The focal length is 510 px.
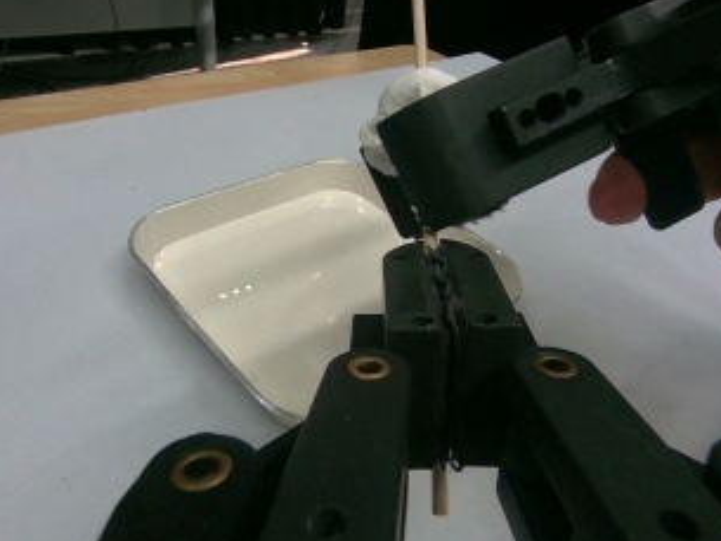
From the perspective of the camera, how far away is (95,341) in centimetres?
21.3

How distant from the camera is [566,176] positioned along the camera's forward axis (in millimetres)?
387

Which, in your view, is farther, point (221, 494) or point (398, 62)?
point (398, 62)

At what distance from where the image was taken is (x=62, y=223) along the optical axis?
0.873ft

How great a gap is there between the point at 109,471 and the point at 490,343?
0.152 meters

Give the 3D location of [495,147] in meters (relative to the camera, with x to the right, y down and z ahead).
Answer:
(0.024, -0.021, 0.088)

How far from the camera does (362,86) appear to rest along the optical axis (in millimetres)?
466

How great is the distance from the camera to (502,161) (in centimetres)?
8.8

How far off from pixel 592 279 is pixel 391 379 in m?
0.256

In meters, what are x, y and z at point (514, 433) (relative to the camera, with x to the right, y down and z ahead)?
(0.023, 0.024, 0.075)

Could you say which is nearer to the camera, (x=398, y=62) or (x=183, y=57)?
(x=398, y=62)

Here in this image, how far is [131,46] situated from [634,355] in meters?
2.055

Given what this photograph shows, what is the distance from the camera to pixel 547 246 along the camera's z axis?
311 mm

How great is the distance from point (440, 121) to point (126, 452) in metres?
0.159

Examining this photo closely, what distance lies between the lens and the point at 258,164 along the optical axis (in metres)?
0.336

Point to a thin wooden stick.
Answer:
(417, 22)

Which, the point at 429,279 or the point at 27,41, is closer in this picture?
the point at 429,279

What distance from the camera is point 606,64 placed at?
0.088 meters

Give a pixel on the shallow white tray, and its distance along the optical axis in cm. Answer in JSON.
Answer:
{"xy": [237, 270], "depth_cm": 25.4}
